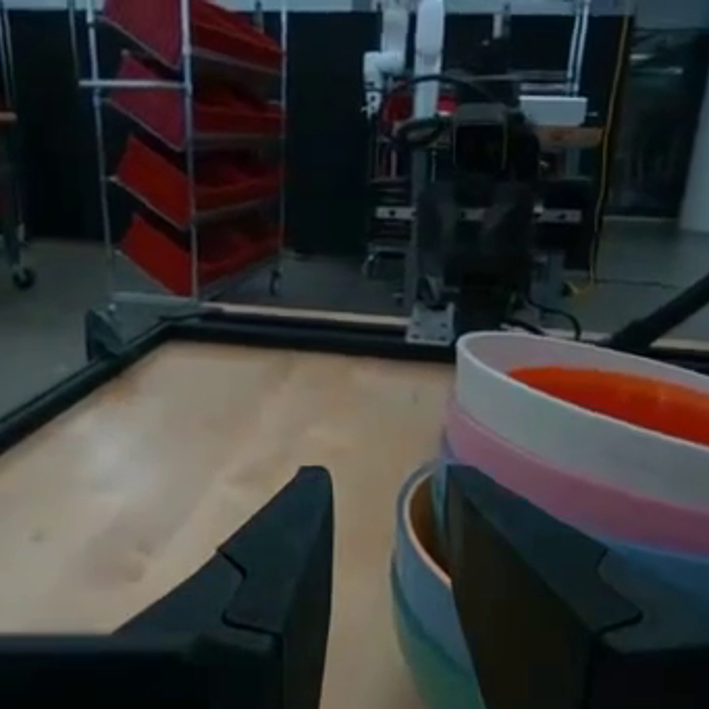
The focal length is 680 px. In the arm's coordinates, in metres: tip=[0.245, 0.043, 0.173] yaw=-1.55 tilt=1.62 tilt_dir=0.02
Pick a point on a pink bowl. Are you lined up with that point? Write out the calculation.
Pink bowl: pixel (612, 512)
Where the gripper would land if it went straight down: below the image
Gap right in the image ≈ 0.071 m
Gap up in the image ≈ 0.073 m
Image right, in the arm's axes = (cos(yaw), sin(yaw)) = (cos(-1.55), sin(-1.55)) = (0.021, -1.000)
Image up, in the arm's axes = (-sin(yaw), cos(yaw)) = (1.000, 0.021)
Move = gap right × image right + gap up × image up = 0.071 × (0.021, -1.000) + 0.073 × (1.000, 0.021) = (0.074, -0.069) m
Target = tip + move = (0.245, 0.043) + (0.074, -0.069) = (0.319, -0.026) m
Distance to move = √(0.074² + (-0.069)²) = 0.101 m
Lined up (within 0.02 m)? 0.101 ≥ 0.02, so no
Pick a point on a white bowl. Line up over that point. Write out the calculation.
White bowl: pixel (687, 475)
Where the gripper would land if it went straight down: below the image
Gap right in the image ≈ 0.086 m
Gap up in the image ≈ 0.067 m
Image right, in the arm's axes = (cos(yaw), sin(yaw)) = (cos(-1.55), sin(-1.55)) = (0.021, -1.000)
Image up, in the arm's axes = (-sin(yaw), cos(yaw)) = (1.000, 0.021)
Move = gap right × image right + gap up × image up = 0.086 × (0.021, -1.000) + 0.067 × (1.000, 0.021) = (0.069, -0.085) m
Target = tip + move = (0.245, 0.043) + (0.069, -0.085) = (0.314, -0.042) m
Distance to move = √(0.069² + (-0.085)²) = 0.109 m
Lined up before the move (within 0.02 m)? 0.109 ≥ 0.02, so no
